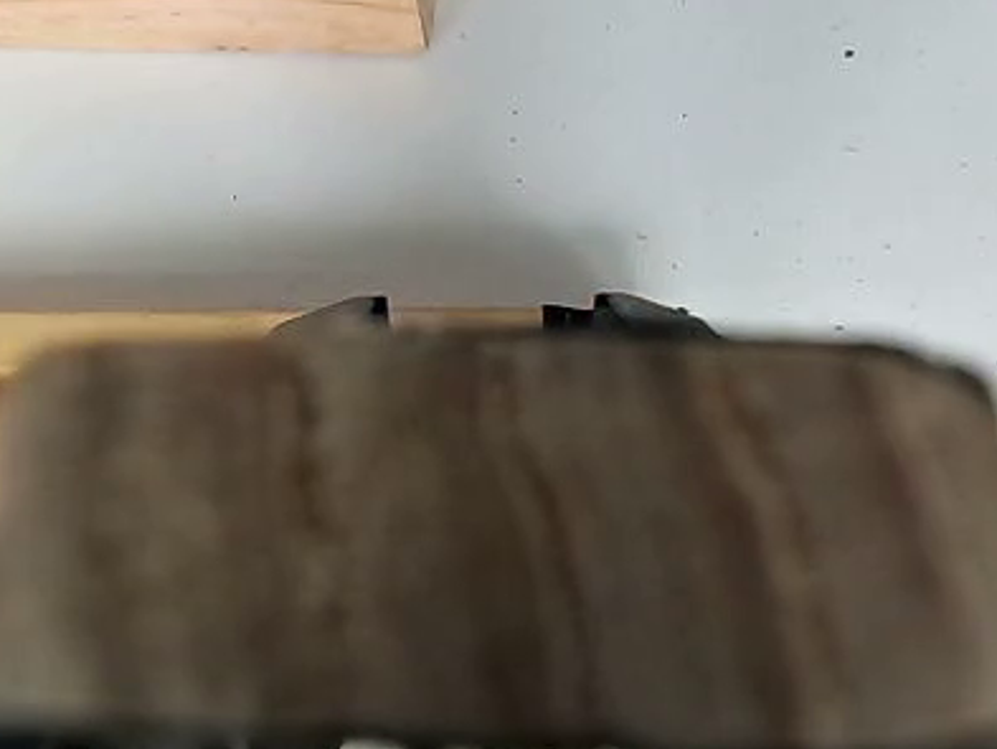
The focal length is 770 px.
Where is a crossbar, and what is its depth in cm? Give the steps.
Position in the image: (495, 534)
Opposite edges: (487, 747), (500, 331)
Apparent size = sqrt((500 - 487)^2 + (747 - 331)^2) = 416 px
Real size ≈ 4.0 cm
Depth = focal length * real size / apparent size = 770 * 4.0 / 416 = 7.4 cm
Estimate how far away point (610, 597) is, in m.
0.068
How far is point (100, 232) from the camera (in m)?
0.180
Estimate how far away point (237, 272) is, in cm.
17.3
